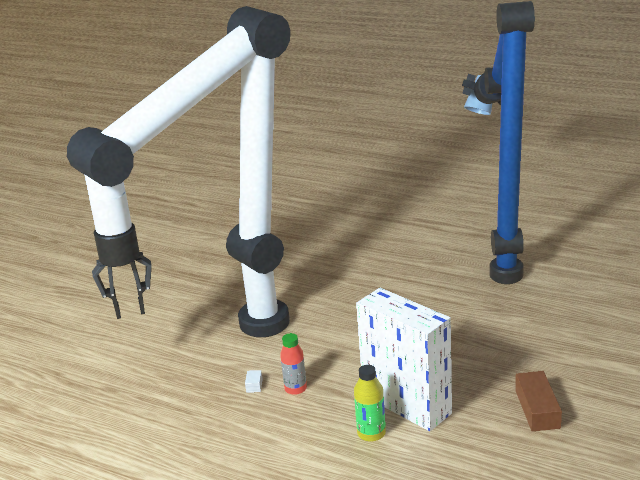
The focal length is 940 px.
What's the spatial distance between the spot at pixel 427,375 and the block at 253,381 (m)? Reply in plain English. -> Looks like 0.38 m.
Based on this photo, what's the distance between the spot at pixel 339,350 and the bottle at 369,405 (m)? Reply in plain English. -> My estimate is 0.30 m.
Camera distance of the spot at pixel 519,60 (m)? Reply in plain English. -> About 1.84 m.
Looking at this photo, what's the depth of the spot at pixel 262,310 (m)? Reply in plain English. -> Estimated at 2.00 m.
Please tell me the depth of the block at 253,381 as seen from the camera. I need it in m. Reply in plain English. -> I'd estimate 1.84 m.
